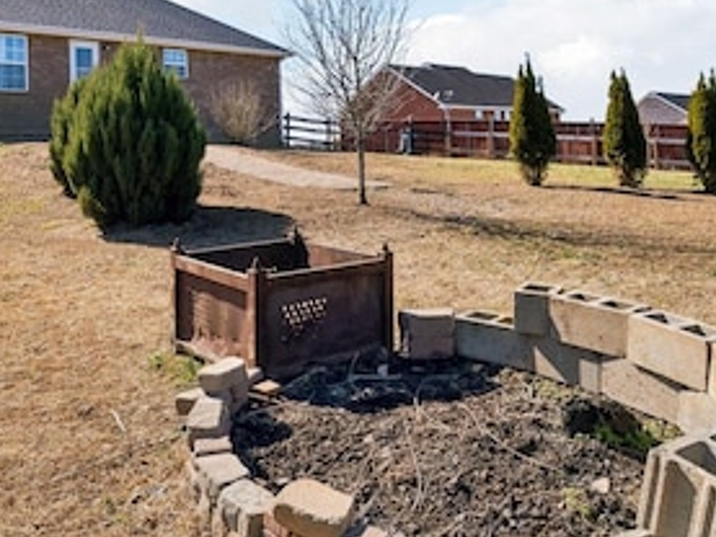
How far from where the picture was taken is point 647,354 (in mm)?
4177

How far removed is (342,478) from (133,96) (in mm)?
7986

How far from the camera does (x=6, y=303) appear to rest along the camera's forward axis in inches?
291

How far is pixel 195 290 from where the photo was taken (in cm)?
558

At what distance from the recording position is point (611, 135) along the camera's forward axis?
16504 millimetres

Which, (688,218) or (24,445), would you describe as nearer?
(24,445)

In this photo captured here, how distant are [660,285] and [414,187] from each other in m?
7.42

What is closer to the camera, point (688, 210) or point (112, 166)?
point (112, 166)

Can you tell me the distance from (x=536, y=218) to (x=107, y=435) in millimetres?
7825

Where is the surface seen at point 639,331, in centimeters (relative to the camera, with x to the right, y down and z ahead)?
(138, 30, 419)

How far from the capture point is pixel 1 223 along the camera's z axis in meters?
11.0

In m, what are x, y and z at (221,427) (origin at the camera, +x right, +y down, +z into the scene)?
(-0.63, 0.73, 4.05)

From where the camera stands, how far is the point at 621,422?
14.2 ft

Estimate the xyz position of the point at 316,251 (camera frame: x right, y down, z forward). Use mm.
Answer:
(-283, -130, 5882)

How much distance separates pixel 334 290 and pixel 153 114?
20.9 ft

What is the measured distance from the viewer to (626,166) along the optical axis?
16.4 meters

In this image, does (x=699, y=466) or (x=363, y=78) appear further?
(x=363, y=78)

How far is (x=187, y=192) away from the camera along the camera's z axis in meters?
10.8

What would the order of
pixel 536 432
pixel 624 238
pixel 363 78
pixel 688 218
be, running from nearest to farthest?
1. pixel 536 432
2. pixel 624 238
3. pixel 688 218
4. pixel 363 78

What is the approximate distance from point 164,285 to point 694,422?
5.16 metres

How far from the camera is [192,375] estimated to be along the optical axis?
5.41m

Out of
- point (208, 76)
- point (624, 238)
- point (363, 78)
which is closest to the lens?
point (624, 238)

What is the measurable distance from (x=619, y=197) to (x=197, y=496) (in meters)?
11.6
